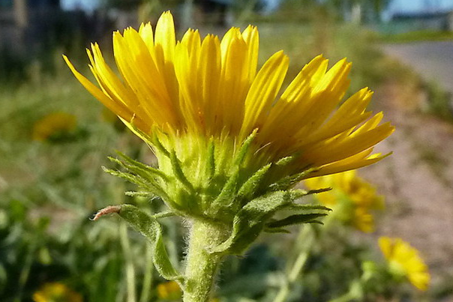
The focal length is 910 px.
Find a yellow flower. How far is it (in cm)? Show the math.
Position in the image: (231, 120)
Opposite edges: (69, 66), (382, 156)
Size in pixels = √((382 − 69)² + (156 − 66)²) = 326 px
Physical size ≈ 6.4 cm
Depth = focal length × physical size / size in pixels = 910 × 6.4 / 326 = 17.9 cm
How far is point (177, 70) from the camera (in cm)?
17.6
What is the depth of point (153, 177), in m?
0.183
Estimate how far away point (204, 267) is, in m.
0.182
